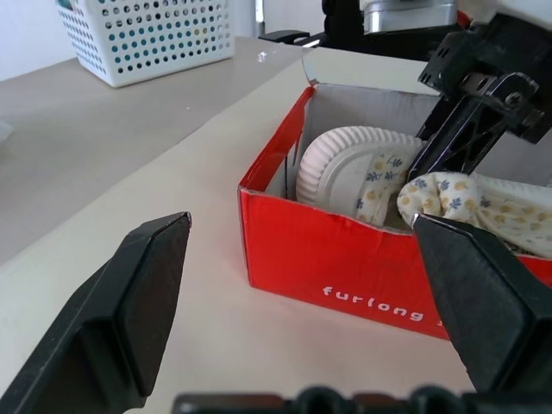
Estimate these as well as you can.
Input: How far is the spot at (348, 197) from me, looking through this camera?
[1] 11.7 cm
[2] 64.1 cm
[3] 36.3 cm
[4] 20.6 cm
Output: [4] 20.6 cm
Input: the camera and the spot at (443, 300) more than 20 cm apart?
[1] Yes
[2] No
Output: [2] No
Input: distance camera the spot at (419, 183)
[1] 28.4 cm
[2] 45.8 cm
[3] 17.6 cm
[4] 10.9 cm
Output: [3] 17.6 cm
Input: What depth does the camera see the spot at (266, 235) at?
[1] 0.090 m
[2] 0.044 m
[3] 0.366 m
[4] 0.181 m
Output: [4] 0.181 m
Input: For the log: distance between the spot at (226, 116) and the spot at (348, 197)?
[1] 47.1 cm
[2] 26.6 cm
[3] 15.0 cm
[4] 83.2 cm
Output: [2] 26.6 cm
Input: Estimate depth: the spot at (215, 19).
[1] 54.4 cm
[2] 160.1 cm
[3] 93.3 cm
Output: [1] 54.4 cm
